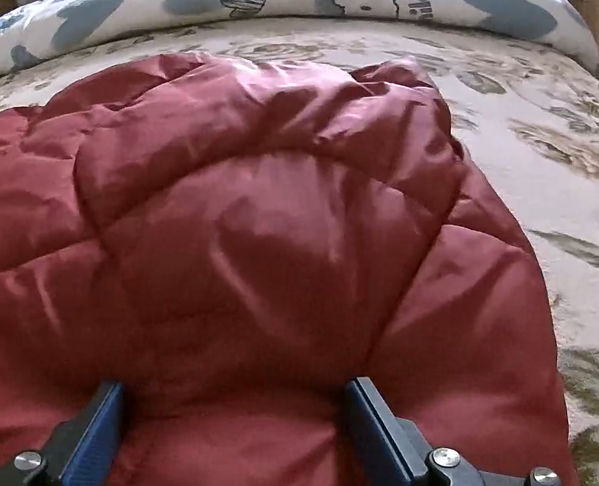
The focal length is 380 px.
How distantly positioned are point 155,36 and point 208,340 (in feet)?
2.673

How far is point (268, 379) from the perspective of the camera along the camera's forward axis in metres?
0.106

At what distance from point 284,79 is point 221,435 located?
164mm

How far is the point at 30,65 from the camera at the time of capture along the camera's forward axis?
71.3cm

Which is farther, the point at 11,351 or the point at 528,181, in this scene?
the point at 528,181

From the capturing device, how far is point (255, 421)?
99mm

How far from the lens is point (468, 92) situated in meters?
0.427

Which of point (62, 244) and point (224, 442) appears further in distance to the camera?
point (62, 244)

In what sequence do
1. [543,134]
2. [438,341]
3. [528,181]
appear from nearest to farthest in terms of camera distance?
[438,341] < [528,181] < [543,134]

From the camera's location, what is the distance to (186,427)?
0.095 meters

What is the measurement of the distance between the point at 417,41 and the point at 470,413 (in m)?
0.651

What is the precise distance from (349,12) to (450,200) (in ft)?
2.365

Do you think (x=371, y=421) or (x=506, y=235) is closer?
(x=371, y=421)

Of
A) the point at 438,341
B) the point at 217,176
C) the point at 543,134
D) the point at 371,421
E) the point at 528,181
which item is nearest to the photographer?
the point at 371,421

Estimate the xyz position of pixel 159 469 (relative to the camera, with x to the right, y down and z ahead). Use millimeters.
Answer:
(-36, 61, 83)

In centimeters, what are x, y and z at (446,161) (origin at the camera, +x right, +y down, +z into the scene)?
(6.5, -3.7, 15.5)

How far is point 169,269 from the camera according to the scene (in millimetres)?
111

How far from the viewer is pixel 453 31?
67.0cm

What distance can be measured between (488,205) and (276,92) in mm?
104

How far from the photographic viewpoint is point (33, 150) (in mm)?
152

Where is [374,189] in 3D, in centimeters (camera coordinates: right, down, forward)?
(2.9, -2.0, 14.0)

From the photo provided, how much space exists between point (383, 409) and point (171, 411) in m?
0.061

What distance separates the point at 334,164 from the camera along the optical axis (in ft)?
0.480
